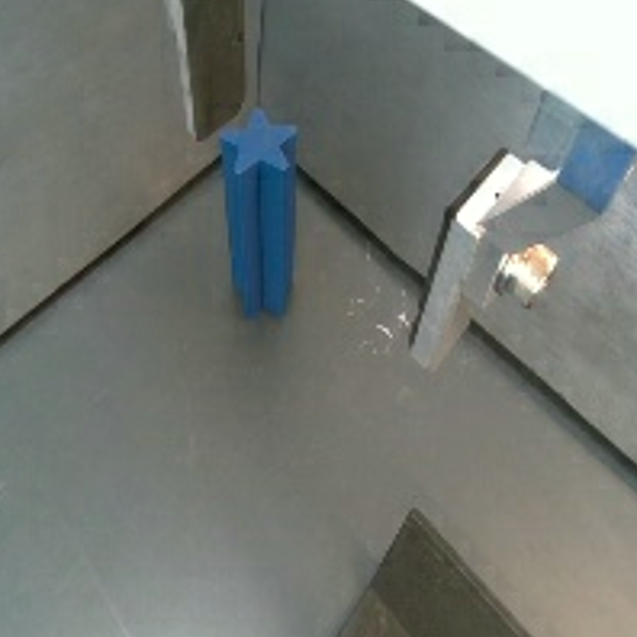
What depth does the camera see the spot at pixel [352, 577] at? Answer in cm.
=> 27.5 cm
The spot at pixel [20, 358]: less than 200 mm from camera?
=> no
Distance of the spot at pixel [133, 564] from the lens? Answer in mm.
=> 269 mm
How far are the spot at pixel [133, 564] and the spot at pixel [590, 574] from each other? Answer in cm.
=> 24.9 cm
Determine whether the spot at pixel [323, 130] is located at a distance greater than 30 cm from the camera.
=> yes
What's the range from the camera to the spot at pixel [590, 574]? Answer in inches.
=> 11.2 in
